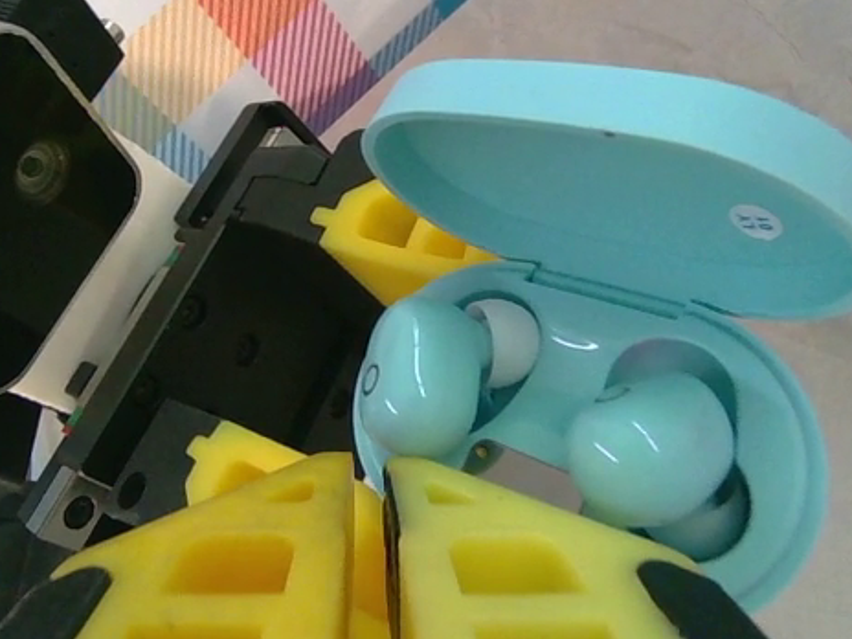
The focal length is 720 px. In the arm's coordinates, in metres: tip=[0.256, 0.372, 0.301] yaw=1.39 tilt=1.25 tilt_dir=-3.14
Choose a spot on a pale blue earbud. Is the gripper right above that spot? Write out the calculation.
Pale blue earbud: at (652, 447)
Spot straight below the gripper: below the image
Offset right in the image ≈ 0.034 m
Offset up in the image ≈ 0.001 m
Image right, in the arm's axes = (cos(yaw), sin(yaw)) = (cos(1.39), sin(1.39)) = (0.180, 0.984)
Image up, in the arm's axes = (-sin(yaw), cos(yaw)) = (-0.984, 0.180)
Move = offset right * image right + offset up * image up = 0.034 * (0.180, 0.984) + 0.001 * (-0.984, 0.180) = (0.005, 0.034) m
New position = tip + move = (0.256, 0.372) + (0.005, 0.034) = (0.261, 0.406) m
Distance to move = sqrt(0.005^2 + 0.034^2) = 0.034 m
Lined up (within 0.02 m)? 0.034 >= 0.02, so no
